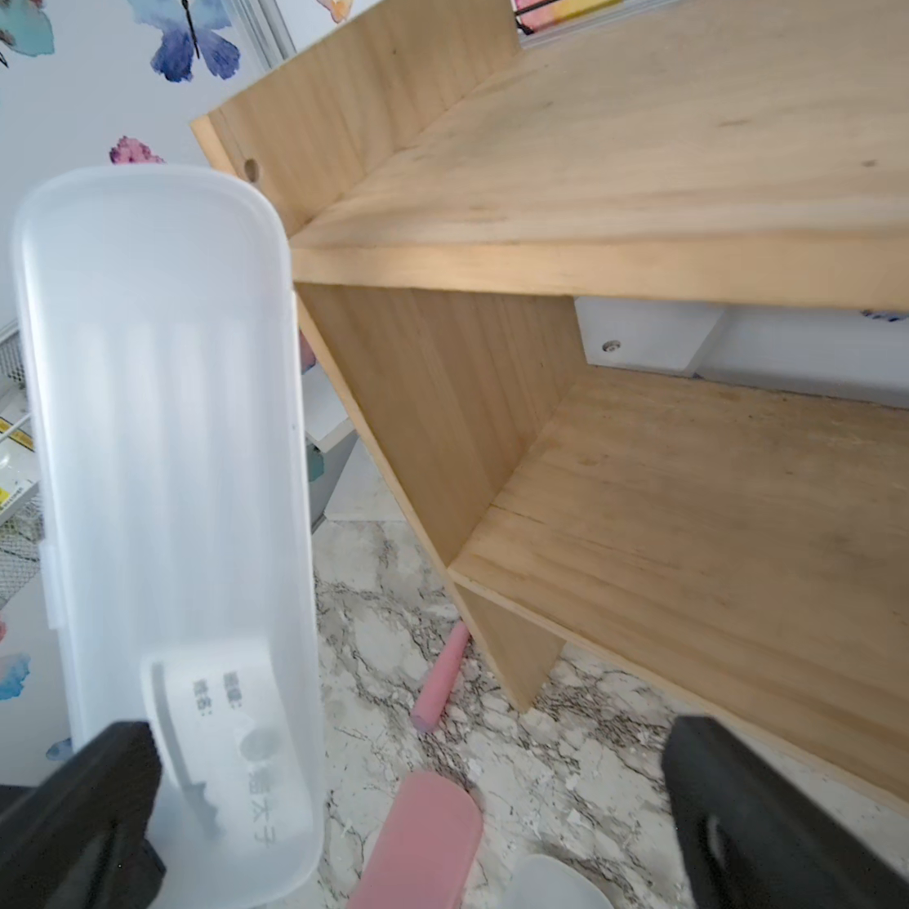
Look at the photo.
Q: my fingertips and the pink case seen at x=403, y=901, less than 0.6 m apart?
A: yes
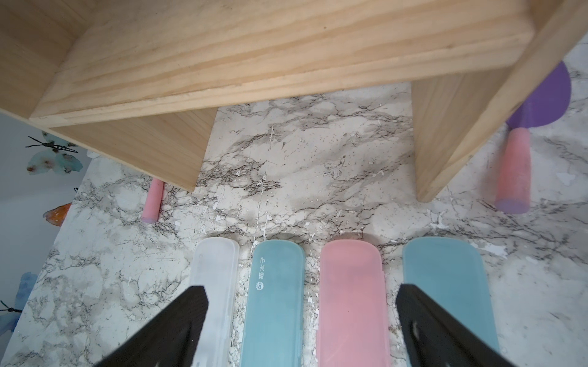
Q: my fingertips and the pink case seen at x=352, y=338, less than 0.078 m apart?
A: no
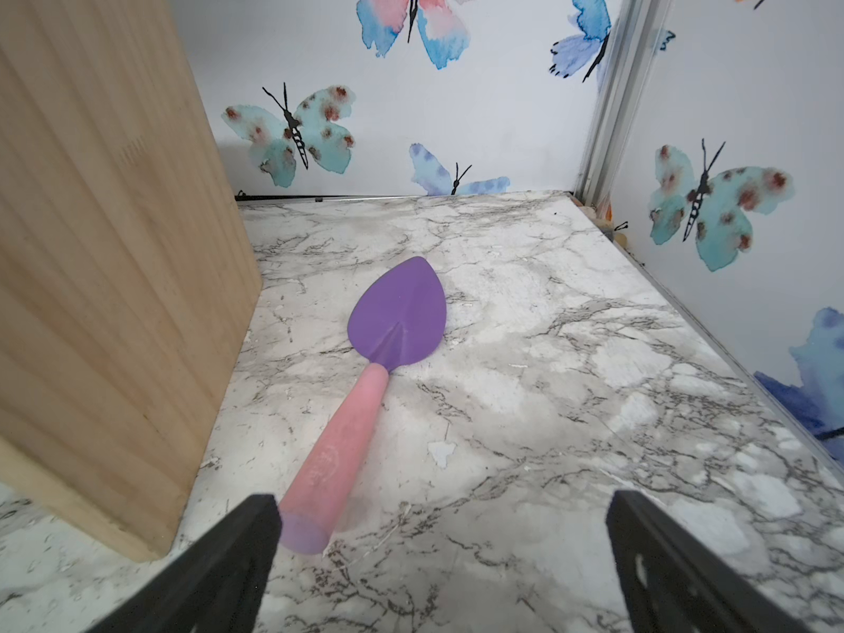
Q: my fingertips and the purple trowel, less than 0.36 m apart?
A: yes
